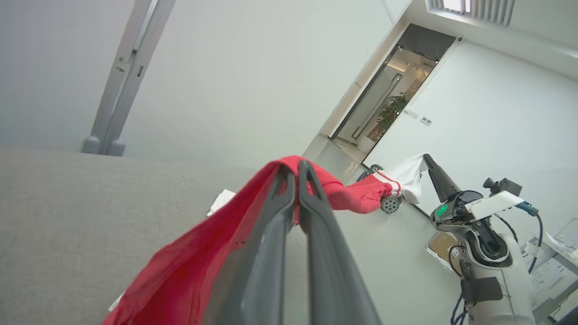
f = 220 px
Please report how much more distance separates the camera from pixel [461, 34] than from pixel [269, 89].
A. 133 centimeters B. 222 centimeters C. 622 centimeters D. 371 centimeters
B
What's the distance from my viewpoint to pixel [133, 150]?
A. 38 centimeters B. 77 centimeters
B
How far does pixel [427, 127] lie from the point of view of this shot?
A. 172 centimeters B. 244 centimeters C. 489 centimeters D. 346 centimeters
D
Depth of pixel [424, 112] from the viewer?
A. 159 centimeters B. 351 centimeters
B
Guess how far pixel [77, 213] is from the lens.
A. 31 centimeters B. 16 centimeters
A
